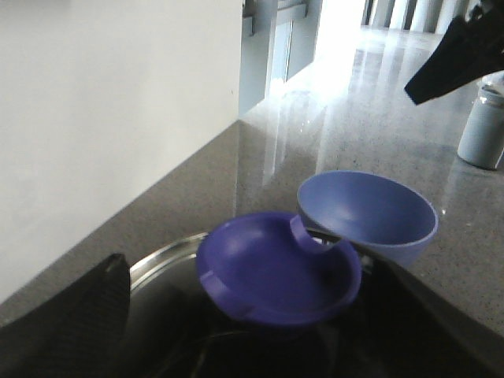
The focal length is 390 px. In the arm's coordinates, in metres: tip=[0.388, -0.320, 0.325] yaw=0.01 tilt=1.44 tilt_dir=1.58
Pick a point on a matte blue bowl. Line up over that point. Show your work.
Matte blue bowl: pixel (264, 272)
Spot straight below the gripper: (249, 328)
Gap right in the image ≈ 0.005 m
Gap up in the image ≈ 0.028 m
Image right, in the arm's axes = (cos(yaw), sin(yaw)) = (cos(0.01), sin(0.01)) = (1.000, 0.010)
Image up, in the arm's axes = (-sin(yaw), cos(yaw)) = (-0.010, 1.000)
Move = gap right × image right + gap up × image up = 0.005 × (1.000, 0.010) + 0.028 × (-0.010, 1.000) = (0.005, 0.028) m
New position = tip + move = (0.388, -0.320) + (0.005, 0.028) = (0.393, -0.292) m
Distance to move = √(0.005² + 0.028²) = 0.028 m
Lined up before moving (within 0.02 m)? 0.028 ≥ 0.02, so no
